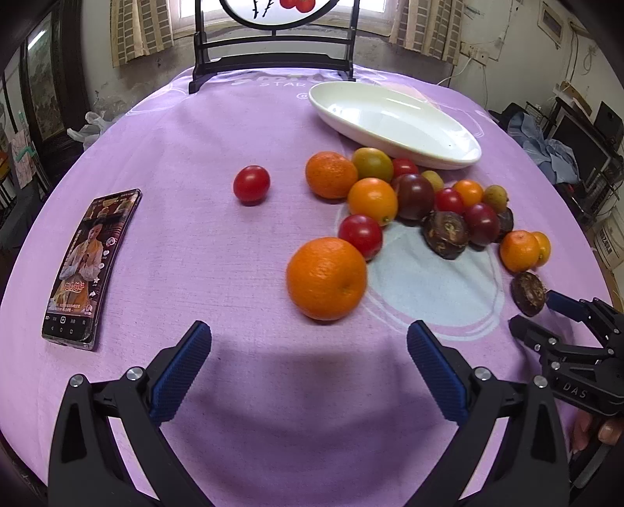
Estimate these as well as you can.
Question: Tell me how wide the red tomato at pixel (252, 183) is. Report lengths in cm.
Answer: 2.9 cm

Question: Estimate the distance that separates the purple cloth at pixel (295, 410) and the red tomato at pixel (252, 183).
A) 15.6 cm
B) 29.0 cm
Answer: A) 15.6 cm

